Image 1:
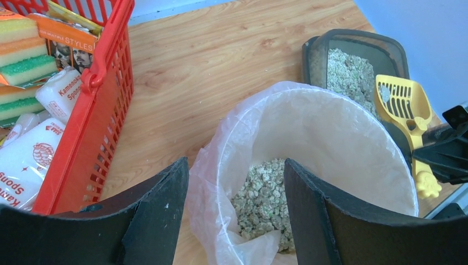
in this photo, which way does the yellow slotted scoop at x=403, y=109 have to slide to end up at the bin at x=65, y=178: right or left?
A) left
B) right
A
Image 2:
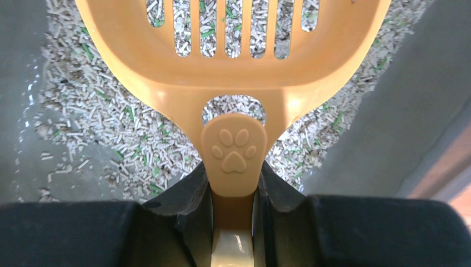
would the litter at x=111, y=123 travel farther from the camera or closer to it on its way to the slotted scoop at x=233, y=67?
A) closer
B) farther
A
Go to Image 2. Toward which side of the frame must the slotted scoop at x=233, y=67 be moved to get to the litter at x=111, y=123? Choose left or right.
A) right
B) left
B
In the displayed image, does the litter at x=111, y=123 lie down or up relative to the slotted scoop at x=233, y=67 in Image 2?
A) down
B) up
A
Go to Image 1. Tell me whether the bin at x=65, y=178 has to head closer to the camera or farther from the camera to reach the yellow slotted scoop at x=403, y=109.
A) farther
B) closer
A
